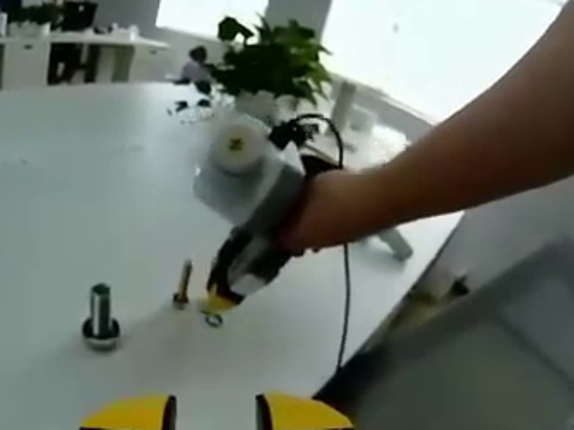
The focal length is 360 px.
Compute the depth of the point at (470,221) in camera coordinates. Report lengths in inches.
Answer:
approximately 90.0 inches
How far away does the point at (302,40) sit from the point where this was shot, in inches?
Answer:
approximately 38.9 inches
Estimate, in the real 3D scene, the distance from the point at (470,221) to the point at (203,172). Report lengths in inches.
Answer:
approximately 95.4 inches
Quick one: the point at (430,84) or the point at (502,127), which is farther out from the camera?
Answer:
the point at (430,84)
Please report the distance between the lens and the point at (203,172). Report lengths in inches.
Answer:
approximately 10.5 inches
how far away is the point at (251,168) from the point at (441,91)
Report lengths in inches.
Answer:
approximately 103.0 inches
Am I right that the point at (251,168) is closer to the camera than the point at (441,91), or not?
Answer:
yes
